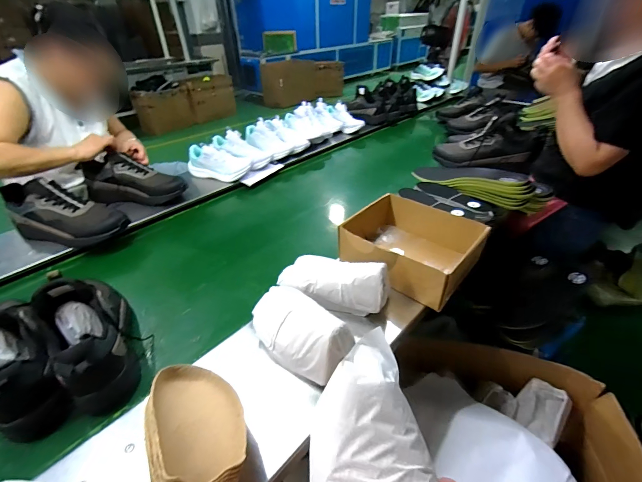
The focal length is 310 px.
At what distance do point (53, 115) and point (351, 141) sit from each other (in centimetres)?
108.8

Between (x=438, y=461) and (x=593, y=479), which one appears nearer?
(x=438, y=461)

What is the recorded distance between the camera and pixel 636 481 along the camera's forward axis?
0.615m

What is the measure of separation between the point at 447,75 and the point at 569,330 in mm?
1627

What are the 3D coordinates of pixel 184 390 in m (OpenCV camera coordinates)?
(-0.207, 0.227, 0.478)

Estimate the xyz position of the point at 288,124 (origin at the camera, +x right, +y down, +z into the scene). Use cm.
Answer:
(-13.6, -49.8, 134.3)

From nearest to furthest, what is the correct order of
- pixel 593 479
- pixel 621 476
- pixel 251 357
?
1. pixel 251 357
2. pixel 621 476
3. pixel 593 479

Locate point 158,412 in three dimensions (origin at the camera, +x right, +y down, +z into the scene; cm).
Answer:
(-22.7, 23.9, 43.7)

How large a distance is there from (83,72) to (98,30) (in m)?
0.131

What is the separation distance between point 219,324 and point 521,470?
0.645 m

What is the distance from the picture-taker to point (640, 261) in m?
1.483

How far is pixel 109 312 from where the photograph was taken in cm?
57.0

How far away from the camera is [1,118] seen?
0.767 meters

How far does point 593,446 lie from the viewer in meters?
0.756

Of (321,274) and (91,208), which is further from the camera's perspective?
(91,208)

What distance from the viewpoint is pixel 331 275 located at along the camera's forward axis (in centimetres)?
62.1

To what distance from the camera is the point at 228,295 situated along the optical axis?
73.3cm

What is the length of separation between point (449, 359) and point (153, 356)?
0.736 m

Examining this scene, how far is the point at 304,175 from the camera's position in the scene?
1.258 metres

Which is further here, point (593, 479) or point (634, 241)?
point (634, 241)

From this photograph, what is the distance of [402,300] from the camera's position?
0.652m

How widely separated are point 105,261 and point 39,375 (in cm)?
40.5

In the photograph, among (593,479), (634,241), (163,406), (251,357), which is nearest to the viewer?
(163,406)
